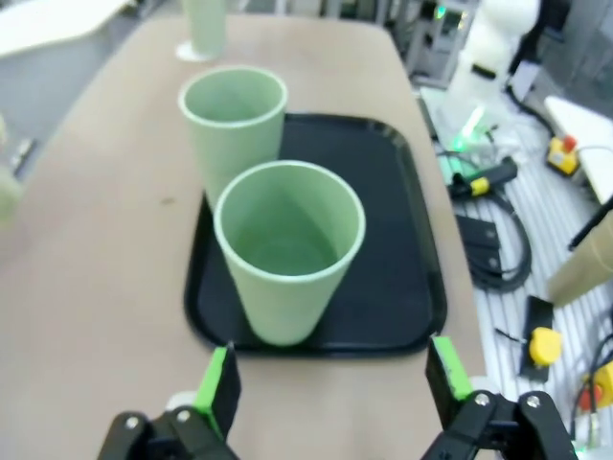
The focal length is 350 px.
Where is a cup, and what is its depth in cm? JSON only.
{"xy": [290, 220], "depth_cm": 26.0}
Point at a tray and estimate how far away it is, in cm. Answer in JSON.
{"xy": [388, 304], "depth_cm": 34.1}
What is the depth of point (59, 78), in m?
0.866
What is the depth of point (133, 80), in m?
0.539
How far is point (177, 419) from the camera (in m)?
0.094
